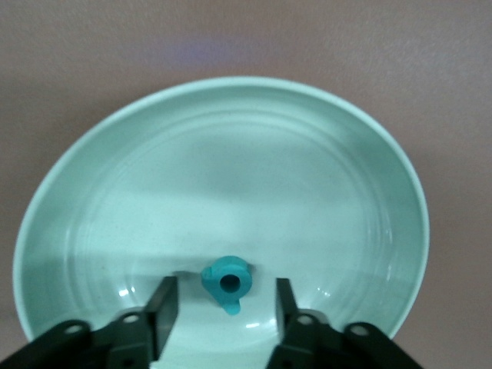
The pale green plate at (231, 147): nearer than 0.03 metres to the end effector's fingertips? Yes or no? no
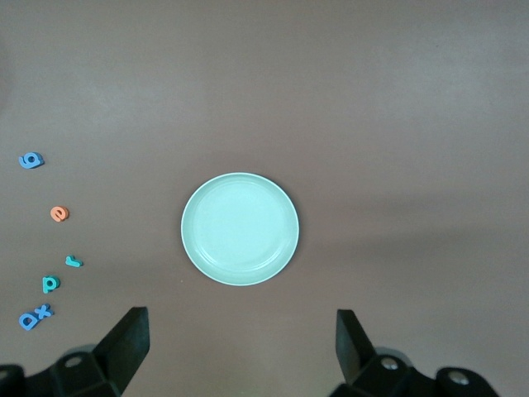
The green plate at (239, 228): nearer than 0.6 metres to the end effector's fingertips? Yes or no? yes
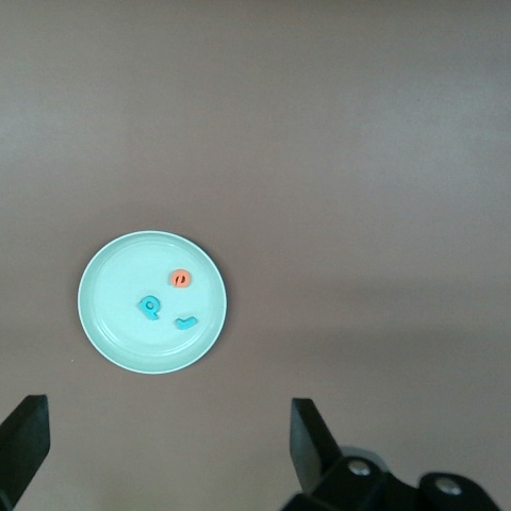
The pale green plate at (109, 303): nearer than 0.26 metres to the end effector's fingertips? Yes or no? no
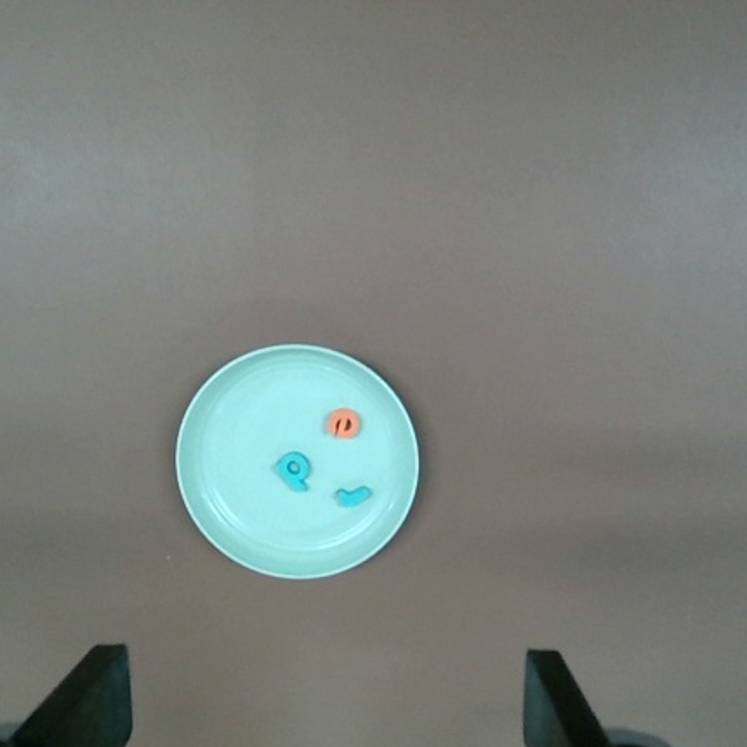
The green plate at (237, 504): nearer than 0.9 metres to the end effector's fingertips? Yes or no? yes
